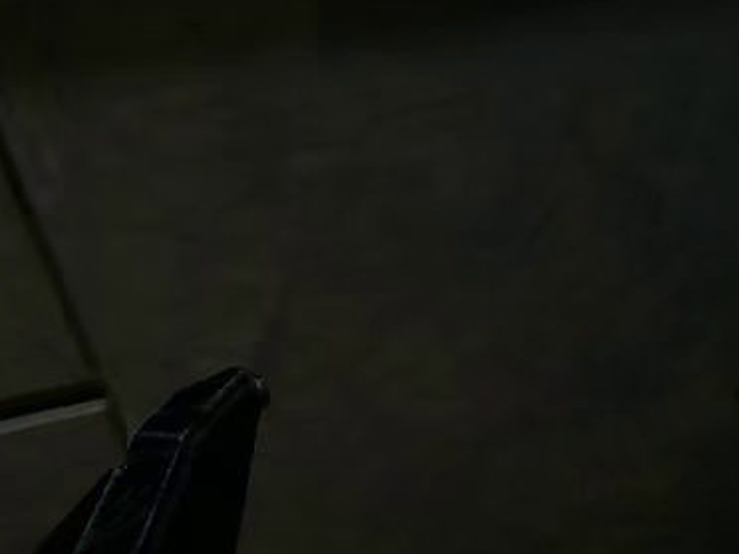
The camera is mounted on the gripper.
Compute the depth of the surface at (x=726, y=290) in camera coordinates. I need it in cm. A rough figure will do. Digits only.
43
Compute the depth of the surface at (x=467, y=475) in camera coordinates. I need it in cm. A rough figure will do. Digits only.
48
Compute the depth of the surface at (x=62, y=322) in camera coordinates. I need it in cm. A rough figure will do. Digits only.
32
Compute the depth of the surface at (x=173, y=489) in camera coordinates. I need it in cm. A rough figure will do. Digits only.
8
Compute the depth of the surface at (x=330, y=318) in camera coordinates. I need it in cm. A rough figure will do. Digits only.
36
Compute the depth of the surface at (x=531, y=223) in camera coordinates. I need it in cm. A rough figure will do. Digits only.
35
